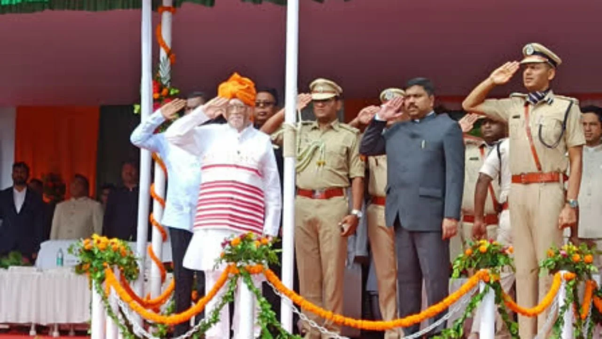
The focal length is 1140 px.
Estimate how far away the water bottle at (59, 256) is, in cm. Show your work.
Edges: (59, 247), (59, 266)
Physical span ≈ 16.3 cm
Apparent span = 266 - 247 = 19 px
Depth = focal length · physical span / apparent span = 1140 · 16.3 / 19 = 978.0 cm
